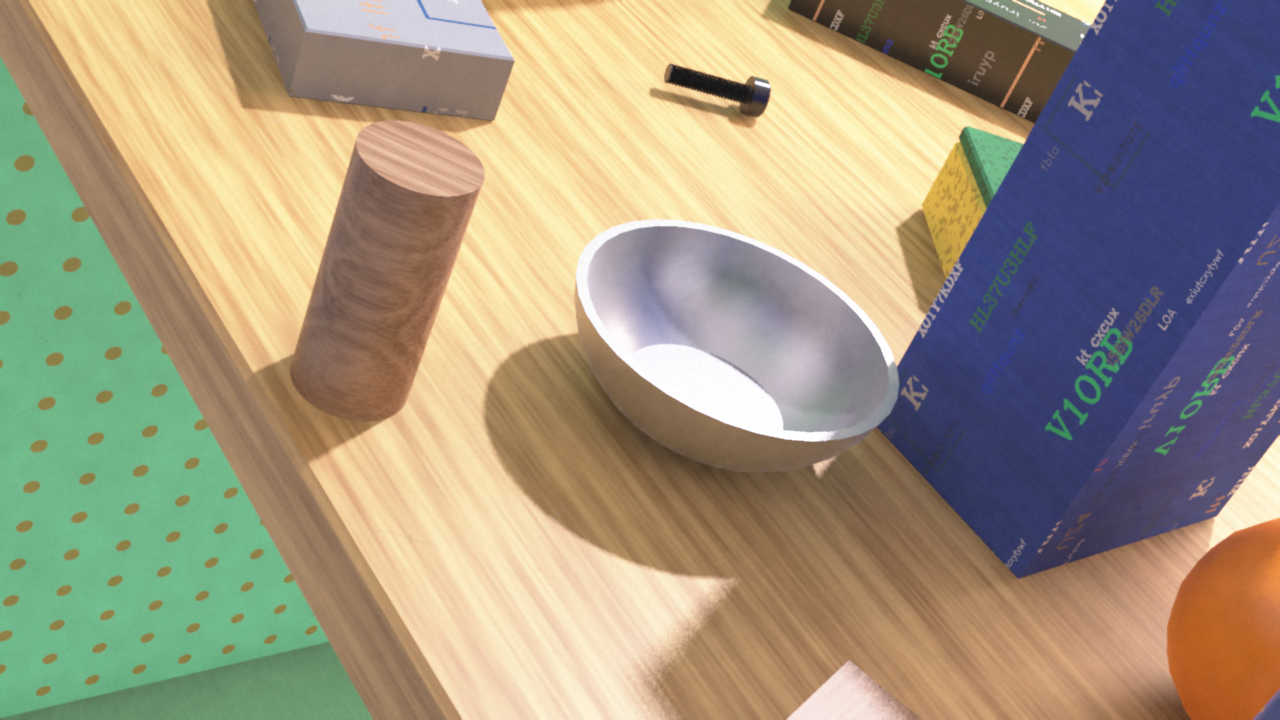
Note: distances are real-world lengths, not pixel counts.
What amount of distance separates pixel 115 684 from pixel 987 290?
1.053 m

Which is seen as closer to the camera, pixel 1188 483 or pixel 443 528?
pixel 443 528

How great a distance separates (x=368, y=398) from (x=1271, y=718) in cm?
21.9

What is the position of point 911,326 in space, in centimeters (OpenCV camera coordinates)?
(9.2, -1.1, 53.7)

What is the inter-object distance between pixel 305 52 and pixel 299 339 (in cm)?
13.9

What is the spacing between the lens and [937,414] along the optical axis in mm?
461

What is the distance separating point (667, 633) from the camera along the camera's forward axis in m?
0.380

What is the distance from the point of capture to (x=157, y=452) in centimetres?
115.4

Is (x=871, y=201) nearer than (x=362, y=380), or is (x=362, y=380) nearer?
(x=362, y=380)

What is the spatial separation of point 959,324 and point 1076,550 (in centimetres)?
7.3

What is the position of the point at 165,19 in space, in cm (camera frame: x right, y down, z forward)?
(-15.6, -11.2, 52.3)

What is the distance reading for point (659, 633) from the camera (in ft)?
1.243

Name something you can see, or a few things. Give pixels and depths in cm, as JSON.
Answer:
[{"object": "bolt", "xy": [723, 88], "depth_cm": 61.2}, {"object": "bowl", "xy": [729, 347], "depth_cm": 47.5}]

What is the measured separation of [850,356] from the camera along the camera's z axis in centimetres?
46.2

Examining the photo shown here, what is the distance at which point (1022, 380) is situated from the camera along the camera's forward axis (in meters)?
0.436

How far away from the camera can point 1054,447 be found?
43.1 cm

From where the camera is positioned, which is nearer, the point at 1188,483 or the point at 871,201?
the point at 1188,483

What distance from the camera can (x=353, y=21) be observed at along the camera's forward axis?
512 mm
